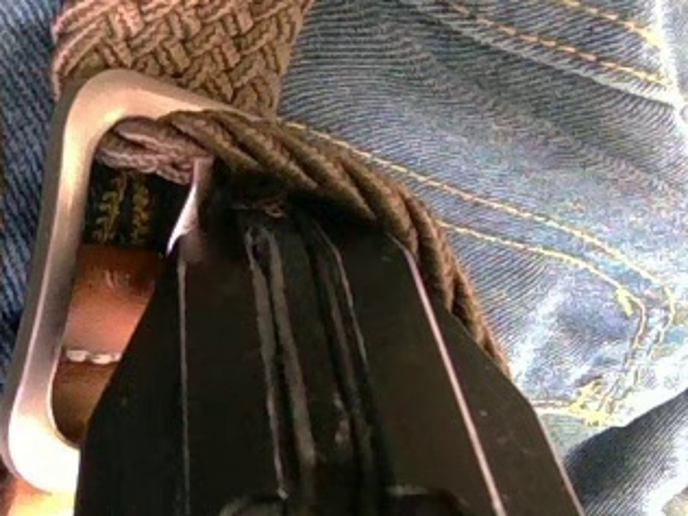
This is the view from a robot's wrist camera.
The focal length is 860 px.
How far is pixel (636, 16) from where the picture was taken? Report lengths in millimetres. 124 millimetres.
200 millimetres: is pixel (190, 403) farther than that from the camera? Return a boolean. False
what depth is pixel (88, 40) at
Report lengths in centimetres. 8.6 centimetres.
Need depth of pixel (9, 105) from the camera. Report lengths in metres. 0.084 metres.
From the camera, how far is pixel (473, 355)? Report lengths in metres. 0.072 metres.
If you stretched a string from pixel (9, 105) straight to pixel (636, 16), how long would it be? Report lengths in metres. 0.086 metres.
